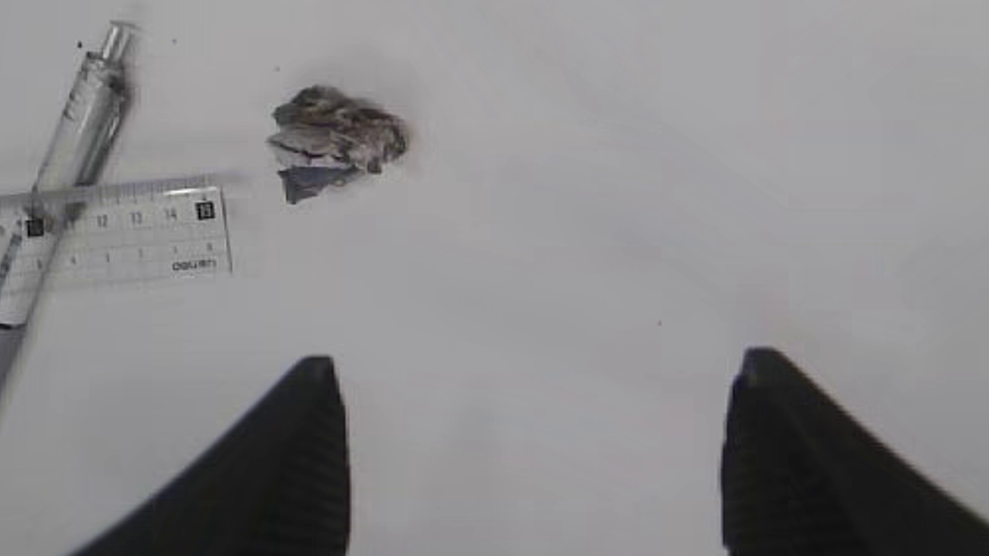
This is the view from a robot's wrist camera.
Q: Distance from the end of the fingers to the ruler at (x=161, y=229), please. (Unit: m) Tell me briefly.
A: My estimate: 0.197 meters.
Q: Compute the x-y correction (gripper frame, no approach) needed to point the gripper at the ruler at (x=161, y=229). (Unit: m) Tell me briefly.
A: Shift 0.104 meters left and 0.059 meters down.
